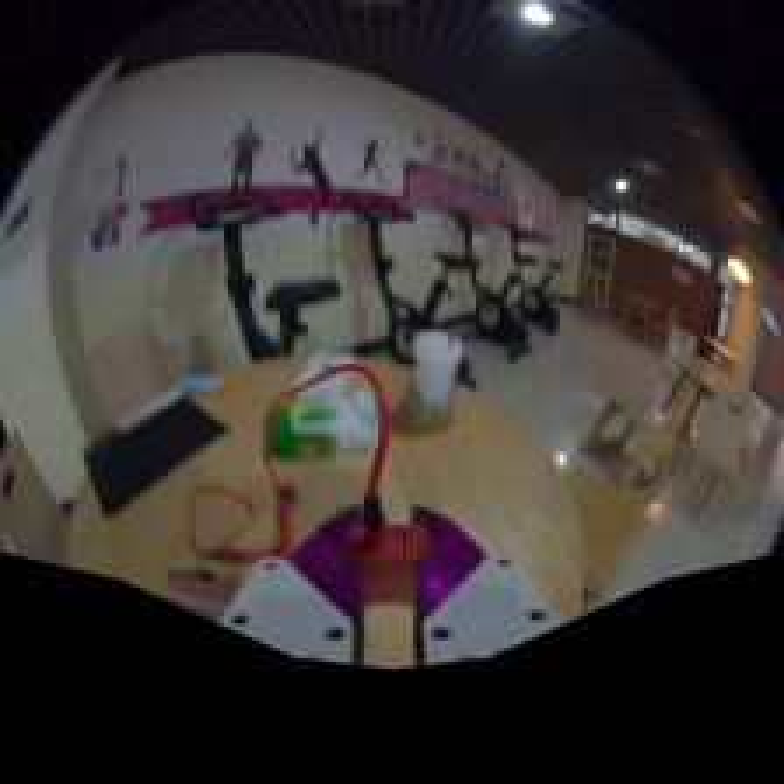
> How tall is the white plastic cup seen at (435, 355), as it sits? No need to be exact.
15cm.
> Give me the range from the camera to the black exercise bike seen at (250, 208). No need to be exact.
125cm.
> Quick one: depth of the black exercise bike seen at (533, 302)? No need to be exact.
391cm.
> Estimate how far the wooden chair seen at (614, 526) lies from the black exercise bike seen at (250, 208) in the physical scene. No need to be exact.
206cm.
